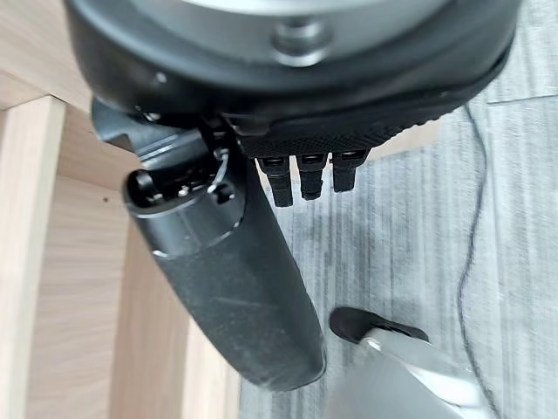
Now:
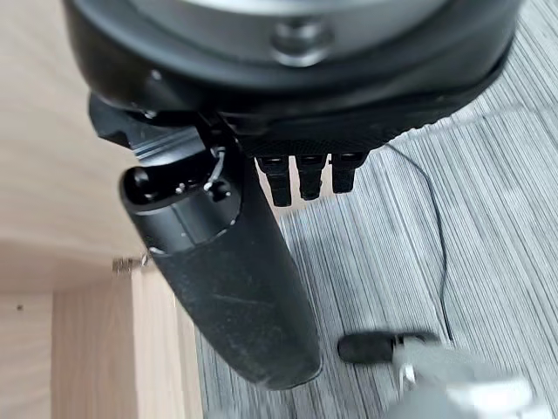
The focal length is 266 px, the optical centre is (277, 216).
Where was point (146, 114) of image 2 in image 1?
on the gripper
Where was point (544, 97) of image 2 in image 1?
out of view
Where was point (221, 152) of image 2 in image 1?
on the gripper
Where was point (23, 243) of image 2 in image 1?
hidden
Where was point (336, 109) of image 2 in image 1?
on the gripper
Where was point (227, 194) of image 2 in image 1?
on the gripper
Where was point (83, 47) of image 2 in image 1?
on the gripper
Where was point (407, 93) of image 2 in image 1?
on the gripper
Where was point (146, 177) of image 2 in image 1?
on the gripper
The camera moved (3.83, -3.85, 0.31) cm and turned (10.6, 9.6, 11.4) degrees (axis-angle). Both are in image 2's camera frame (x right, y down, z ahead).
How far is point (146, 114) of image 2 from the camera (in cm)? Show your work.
Match in image 1: it moves with the camera, so can't triangulate
Depth by eye ≈ 5.9 cm
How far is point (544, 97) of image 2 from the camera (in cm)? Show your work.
Match in image 1: out of view, so can't triangulate
Depth by eye ≈ 56.2 cm
